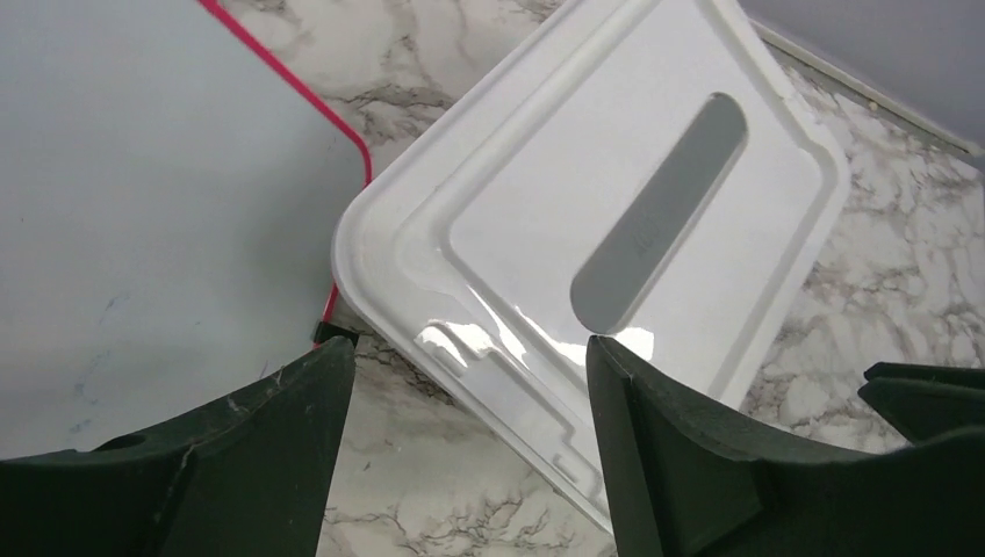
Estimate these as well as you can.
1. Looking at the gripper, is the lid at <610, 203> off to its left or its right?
right
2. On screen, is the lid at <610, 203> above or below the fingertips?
above
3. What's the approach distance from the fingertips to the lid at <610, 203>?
103 mm
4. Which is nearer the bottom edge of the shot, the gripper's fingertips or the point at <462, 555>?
the point at <462, 555>
